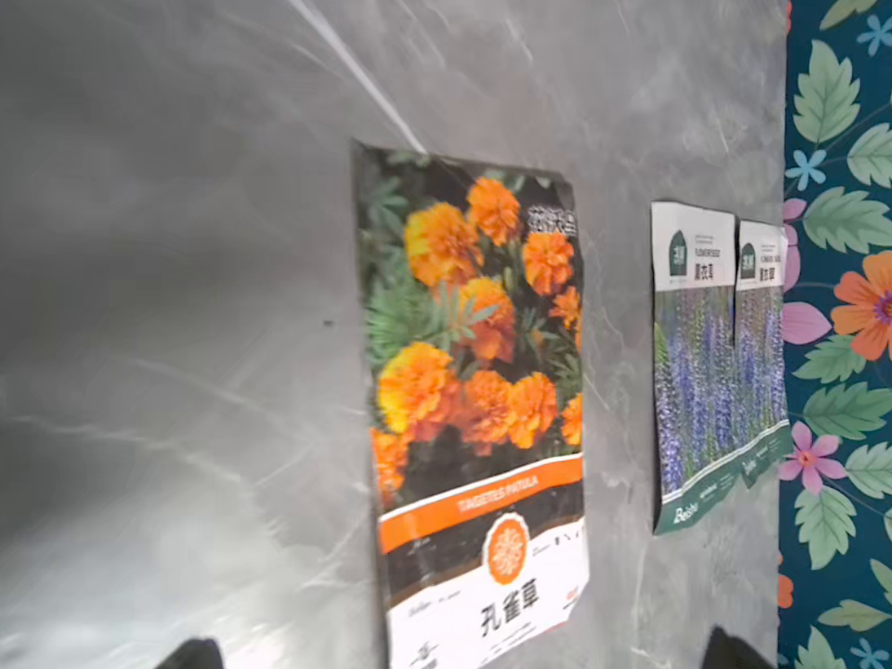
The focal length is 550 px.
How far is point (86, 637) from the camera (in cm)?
11.9
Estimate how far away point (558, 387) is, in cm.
23.5
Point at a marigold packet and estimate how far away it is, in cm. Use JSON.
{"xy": [470, 255], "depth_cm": 19.5}
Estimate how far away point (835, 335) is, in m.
0.486
